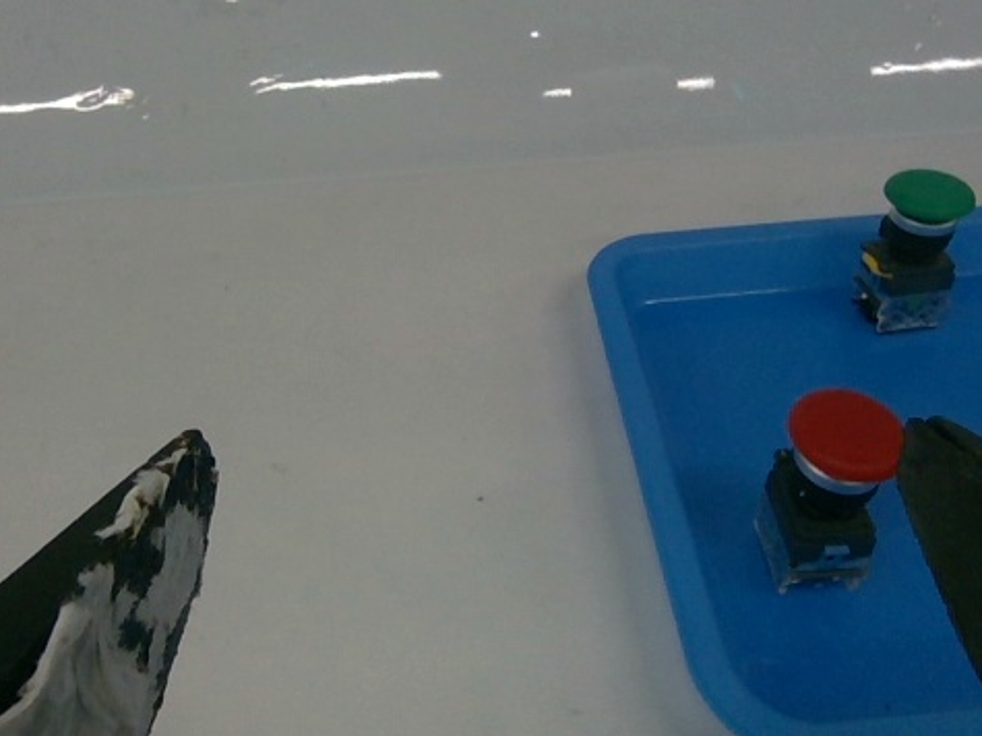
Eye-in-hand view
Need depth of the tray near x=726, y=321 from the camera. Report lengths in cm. 43.0 cm
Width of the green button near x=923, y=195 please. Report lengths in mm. 38 mm
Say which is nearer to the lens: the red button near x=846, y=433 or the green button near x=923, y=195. the red button
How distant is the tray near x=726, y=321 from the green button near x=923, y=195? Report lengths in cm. 10.9 cm
